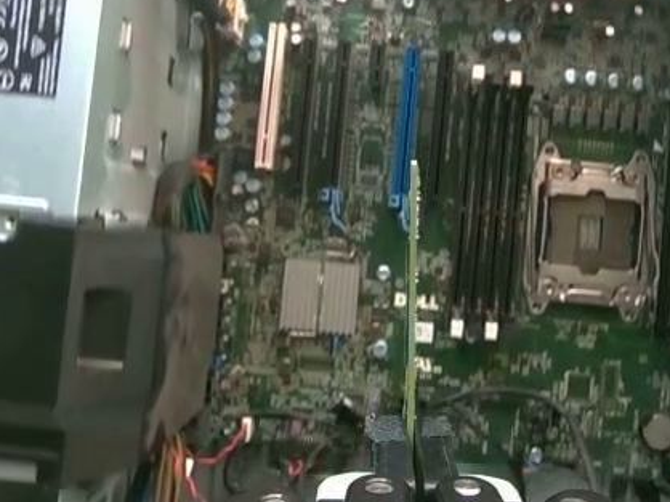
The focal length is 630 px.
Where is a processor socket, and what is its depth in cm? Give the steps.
Position in the image: (590, 254)
Edges: (587, 303), (599, 164)
Apparent size = sqrt((599 - 587)**2 + (303 - 164)**2) = 140 px
Actual size ~ 8.3 cm
Distance = focal length * actual size / apparent size = 630 * 8.3 / 140 = 37.4 cm
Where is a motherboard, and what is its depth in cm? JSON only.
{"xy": [532, 98], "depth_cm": 38.2}
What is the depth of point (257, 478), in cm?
37.2
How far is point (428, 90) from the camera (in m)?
0.38
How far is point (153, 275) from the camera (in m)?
0.26
